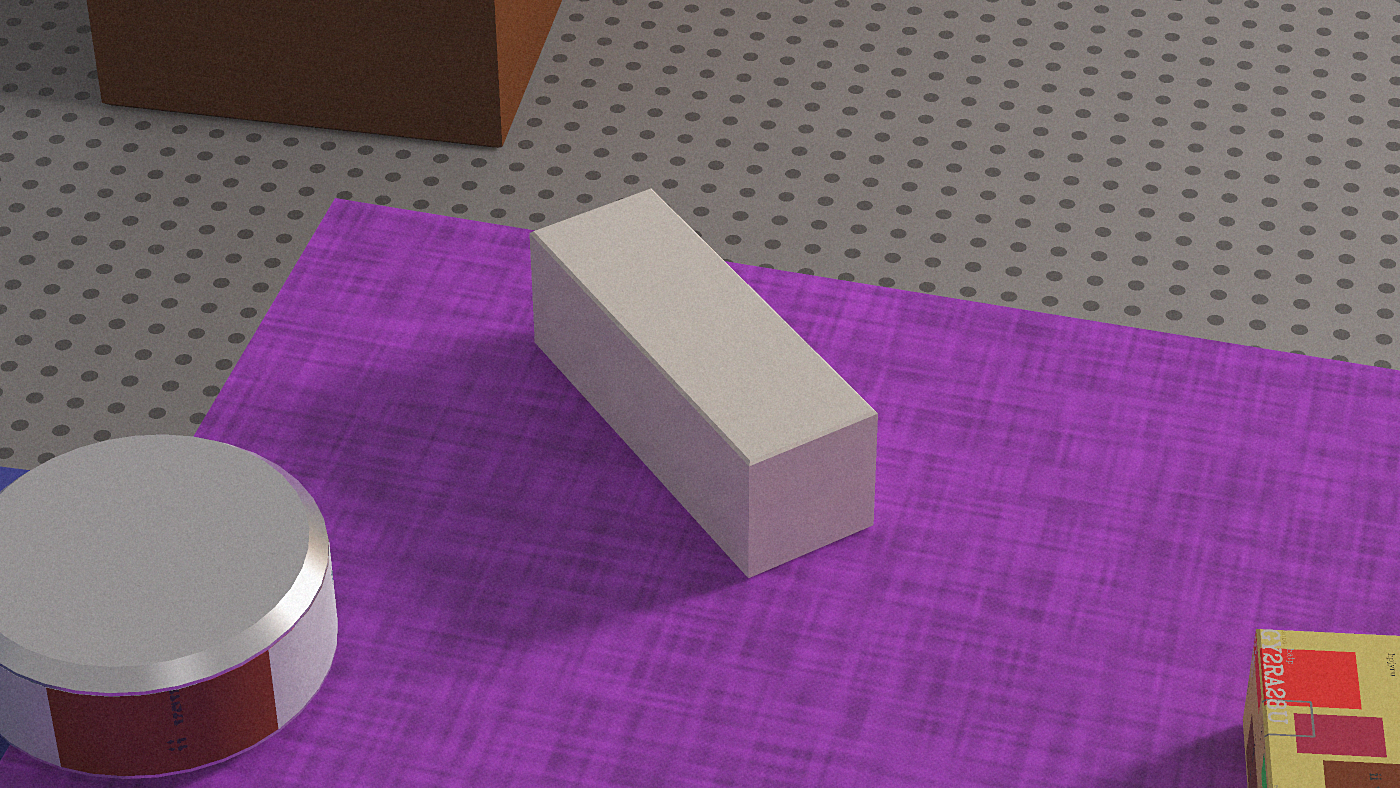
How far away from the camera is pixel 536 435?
0.815 metres

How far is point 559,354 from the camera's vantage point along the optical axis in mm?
830

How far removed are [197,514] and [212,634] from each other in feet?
0.131

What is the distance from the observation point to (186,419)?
1841mm

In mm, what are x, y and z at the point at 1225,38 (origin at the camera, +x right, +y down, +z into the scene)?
(344, -233, 2130)

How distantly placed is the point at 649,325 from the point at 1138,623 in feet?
0.452

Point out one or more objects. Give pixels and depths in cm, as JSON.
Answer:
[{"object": "block", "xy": [704, 381], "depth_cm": 77.3}]

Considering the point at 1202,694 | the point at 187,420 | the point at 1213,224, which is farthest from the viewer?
the point at 1213,224

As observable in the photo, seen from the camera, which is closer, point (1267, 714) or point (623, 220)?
point (1267, 714)

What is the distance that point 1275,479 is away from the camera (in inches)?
31.55

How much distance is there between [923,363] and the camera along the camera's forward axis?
32.92 inches

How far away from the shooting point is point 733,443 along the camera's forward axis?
75.6cm

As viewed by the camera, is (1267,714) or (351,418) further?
(351,418)

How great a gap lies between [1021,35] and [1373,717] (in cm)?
147.0

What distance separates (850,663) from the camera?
2.471 ft

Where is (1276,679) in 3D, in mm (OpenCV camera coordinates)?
(125, 62, 706)

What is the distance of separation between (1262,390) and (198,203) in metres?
1.259

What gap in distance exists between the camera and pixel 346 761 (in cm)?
73.0
